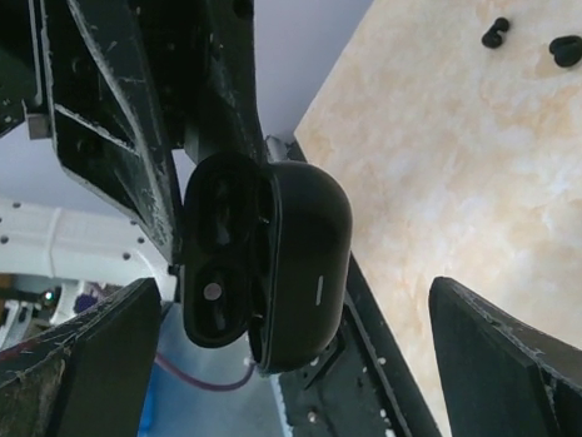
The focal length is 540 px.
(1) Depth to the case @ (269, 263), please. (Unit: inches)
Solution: 5.8 inches from the camera.
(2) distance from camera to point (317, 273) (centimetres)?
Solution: Estimated at 14.8 centimetres.
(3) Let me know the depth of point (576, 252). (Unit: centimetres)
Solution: 33.3 centimetres from the camera.
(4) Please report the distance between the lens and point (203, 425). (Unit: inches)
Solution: The camera is 27.8 inches from point (203, 425).
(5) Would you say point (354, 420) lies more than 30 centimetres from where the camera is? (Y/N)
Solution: Y
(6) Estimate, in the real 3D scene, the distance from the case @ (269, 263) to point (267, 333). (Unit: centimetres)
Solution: It's about 2.1 centimetres.
